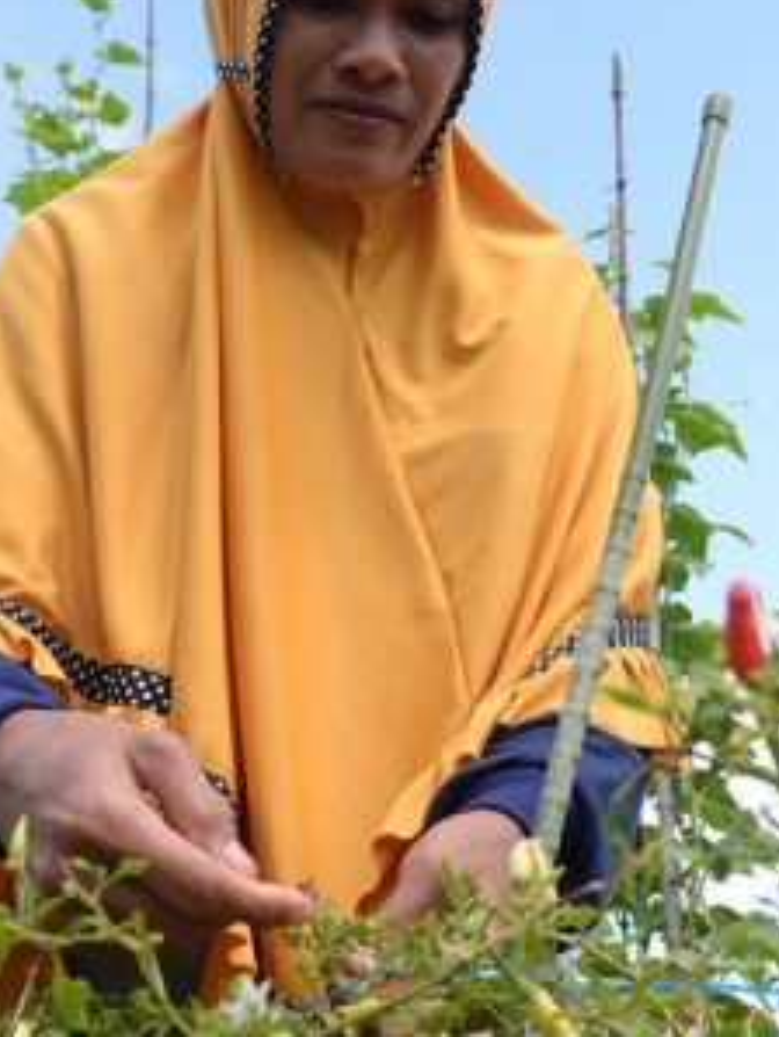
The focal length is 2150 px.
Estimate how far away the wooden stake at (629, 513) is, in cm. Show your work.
Opposite edges: (726, 92), (542, 852)
Physical span ≈ 25.6 cm
Span in pixels = √((726 - 542)² + (852 - 92)²) = 782 px
Depth = focal length × physical span / span in pixels = 2150 × 25.6 / 782 = 70.4 cm
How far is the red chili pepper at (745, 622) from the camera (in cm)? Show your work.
Opposite edges: (733, 580), (750, 677)
Physical span ≈ 2.5 cm
Span in pixels = √((750 - 733)² + (677 - 580)²) = 98 px
Depth = focal length × physical span / span in pixels = 2150 × 2.5 / 98 = 54.8 cm
